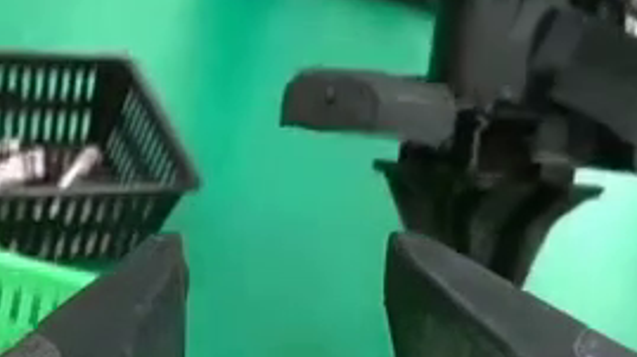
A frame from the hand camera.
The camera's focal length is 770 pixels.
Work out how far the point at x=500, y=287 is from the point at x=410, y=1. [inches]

29.0in

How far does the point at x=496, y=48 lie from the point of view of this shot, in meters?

0.270m

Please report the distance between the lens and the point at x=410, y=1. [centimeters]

79.6cm

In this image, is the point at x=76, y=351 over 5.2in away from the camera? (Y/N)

N

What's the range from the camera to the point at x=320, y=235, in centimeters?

42.5cm

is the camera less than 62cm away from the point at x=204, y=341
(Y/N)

Y

